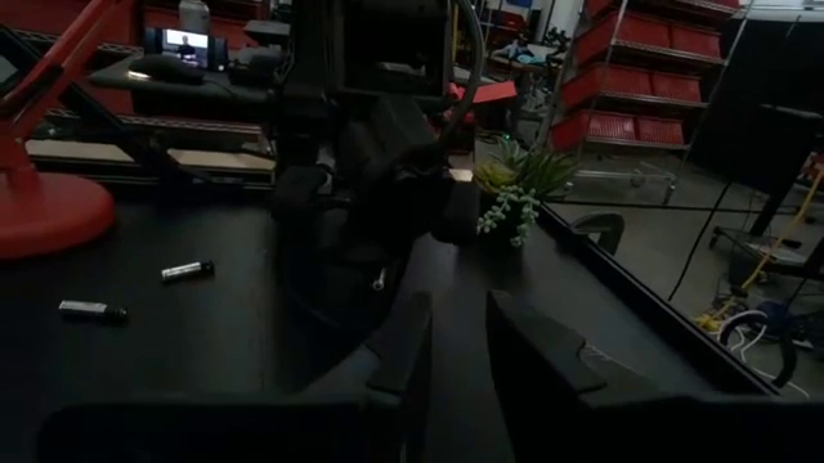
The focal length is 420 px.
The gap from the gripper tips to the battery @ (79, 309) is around 334 mm.
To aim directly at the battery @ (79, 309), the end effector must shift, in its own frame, down.
